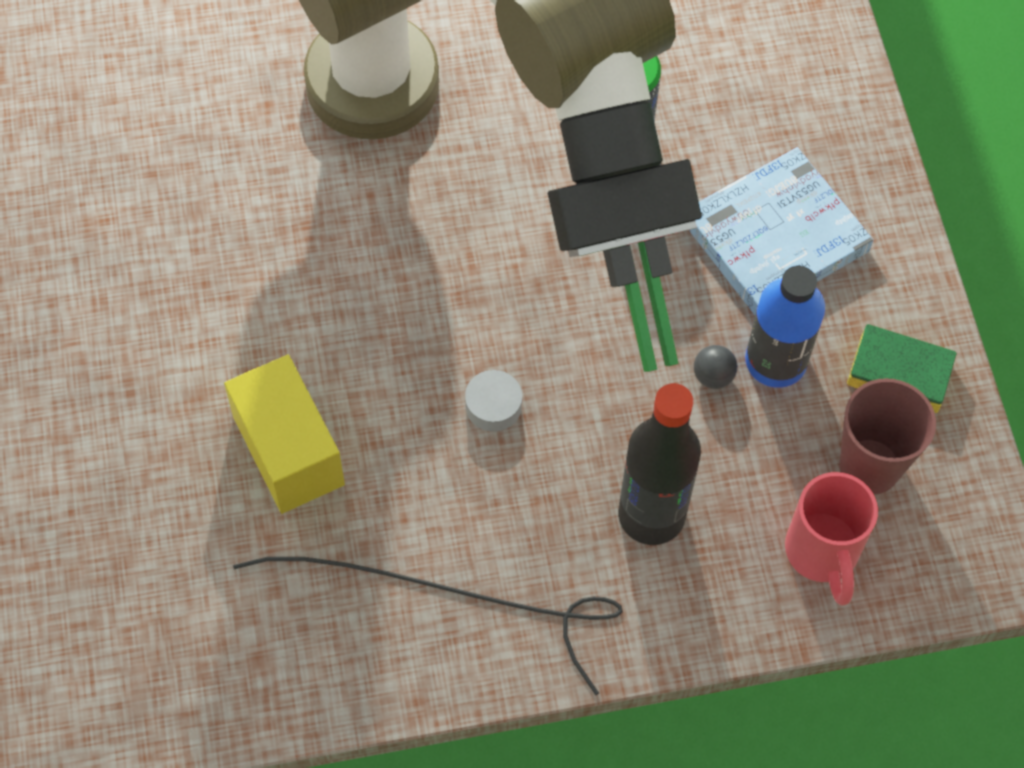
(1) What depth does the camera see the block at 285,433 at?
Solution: ~1.68 m
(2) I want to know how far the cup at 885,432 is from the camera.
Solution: ~1.75 m
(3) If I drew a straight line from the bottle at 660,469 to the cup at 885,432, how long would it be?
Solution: ~0.27 m
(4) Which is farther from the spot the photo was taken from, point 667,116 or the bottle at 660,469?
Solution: point 667,116
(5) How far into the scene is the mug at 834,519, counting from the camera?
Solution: ~1.73 m
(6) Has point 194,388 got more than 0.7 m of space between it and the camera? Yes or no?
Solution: yes
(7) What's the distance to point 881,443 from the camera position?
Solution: ~1.76 m
